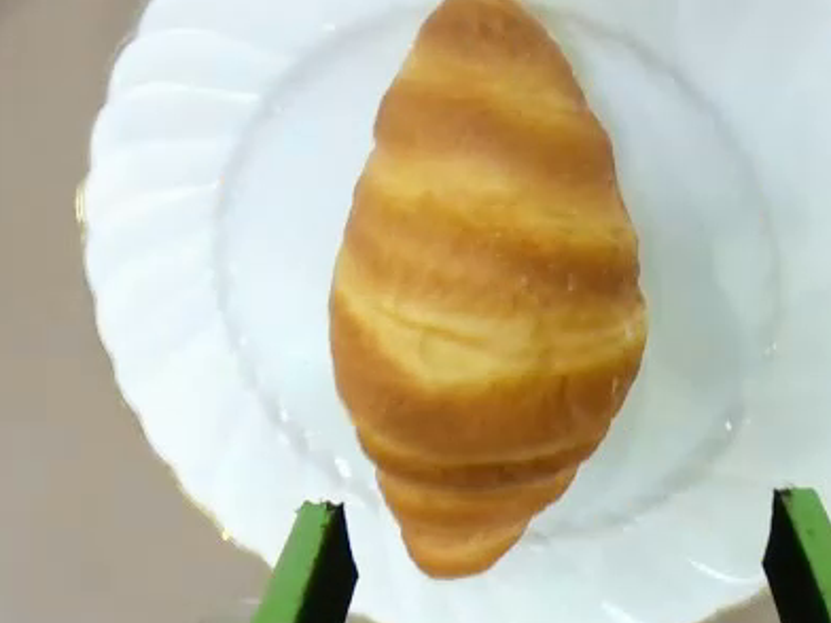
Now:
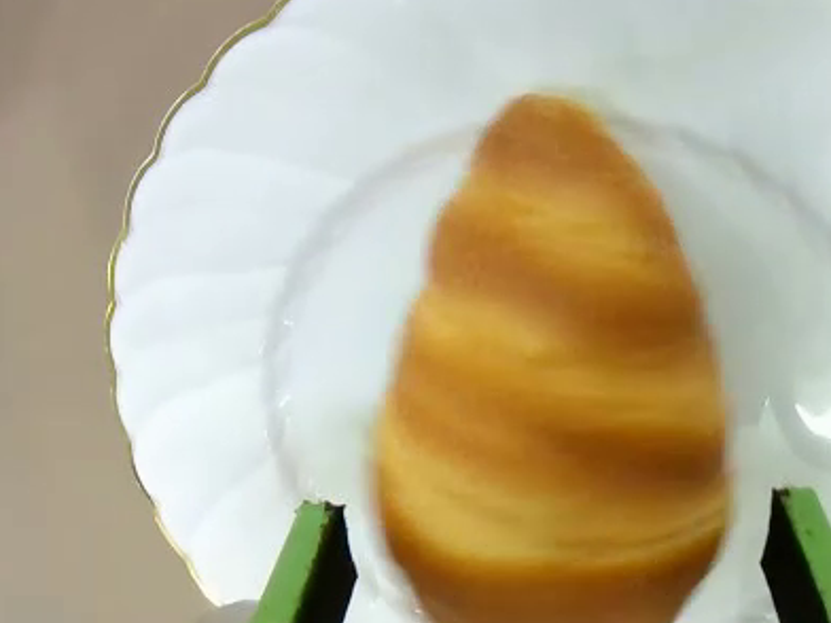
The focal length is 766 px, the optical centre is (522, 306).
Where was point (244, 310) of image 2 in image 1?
[202, 174]
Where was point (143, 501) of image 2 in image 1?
[107, 366]
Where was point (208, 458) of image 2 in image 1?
[164, 315]
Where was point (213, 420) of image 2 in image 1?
[169, 278]
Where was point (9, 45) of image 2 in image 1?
out of view
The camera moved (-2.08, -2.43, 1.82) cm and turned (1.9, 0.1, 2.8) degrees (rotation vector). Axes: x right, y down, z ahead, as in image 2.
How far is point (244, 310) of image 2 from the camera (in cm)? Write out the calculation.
Match in image 1: (202, 174)
Lens distortion: too large to triangulate
Depth by eye ≈ 16.3 cm
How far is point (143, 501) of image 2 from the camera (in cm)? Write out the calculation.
Match in image 1: (107, 366)
Lens distortion: too large to triangulate
Depth by eye ≈ 20.2 cm
